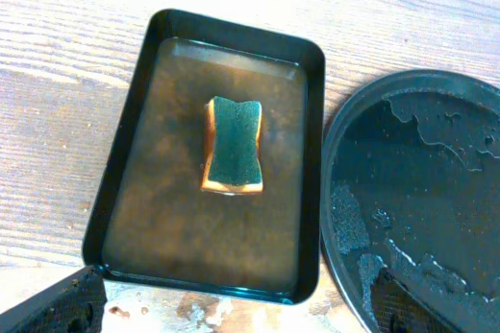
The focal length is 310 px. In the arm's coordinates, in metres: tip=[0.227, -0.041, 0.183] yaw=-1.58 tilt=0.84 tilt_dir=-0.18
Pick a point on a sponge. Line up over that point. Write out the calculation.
Sponge: at (233, 172)
Spot straight below the gripper: (197, 288)
Error right in the picture ≈ 0.026 m
Error up in the picture ≈ 0.098 m
Picture right, in the arm's axes = (cos(yaw), sin(yaw)) = (cos(-1.58), sin(-1.58)) = (-0.009, -1.000)
Picture up, in the arm's axes = (-sin(yaw), cos(yaw)) = (1.000, -0.009)
Move = error right × picture right + error up × picture up = 0.026 × (-0.009, -1.000) + 0.098 × (1.000, -0.009) = (0.098, -0.027) m
Goal = tip + move = (0.227, -0.041) + (0.098, -0.027) = (0.325, -0.068) m
Distance to move = √(0.098² + (-0.027)²) = 0.102 m
Lined up to begin with (within 0.02 m)? 0.102 ≥ 0.02, so no
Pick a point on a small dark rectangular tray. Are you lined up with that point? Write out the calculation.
Small dark rectangular tray: at (205, 30)
Spot straight below the gripper: (197, 288)
Error right in the picture ≈ -0.006 m, ignoring height (the point only appears right of the landing spot because of the viewpoint)
Error up in the picture ≈ 0.259 m
Picture right, in the arm's axes = (cos(yaw), sin(yaw)) = (cos(-1.58), sin(-1.58)) = (-0.009, -1.000)
Picture up, in the arm's axes = (-sin(yaw), cos(yaw)) = (1.000, -0.009)
Move = error right × picture right + error up × picture up = -0.006 × (-0.009, -1.000) + 0.259 × (1.000, -0.009) = (0.259, 0.004) m
Goal = tip + move = (0.227, -0.041) + (0.259, 0.004) = (0.486, -0.037) m
Distance to move = √(0.259² + 0.004²) = 0.259 m
Lined up (within 0.02 m)? 0.259 ≥ 0.02, so no
